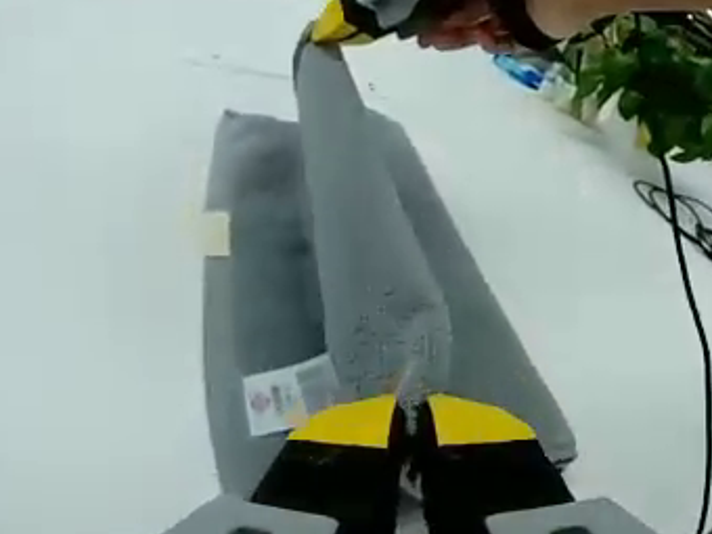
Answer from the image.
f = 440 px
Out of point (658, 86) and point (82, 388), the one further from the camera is point (658, 86).
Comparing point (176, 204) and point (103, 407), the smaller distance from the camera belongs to point (103, 407).
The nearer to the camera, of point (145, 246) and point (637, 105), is point (145, 246).
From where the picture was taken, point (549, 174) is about 0.546 meters away.
